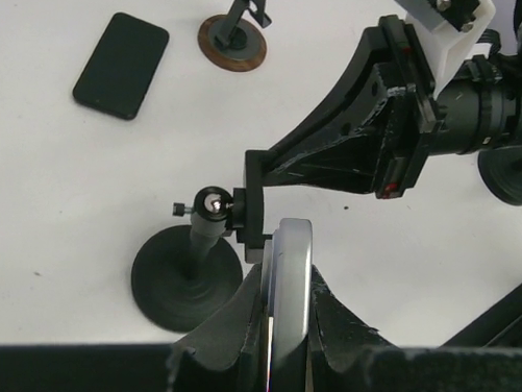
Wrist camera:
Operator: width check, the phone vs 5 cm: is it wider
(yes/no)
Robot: Yes.
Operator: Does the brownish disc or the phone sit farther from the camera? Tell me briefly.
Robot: The brownish disc is farther.
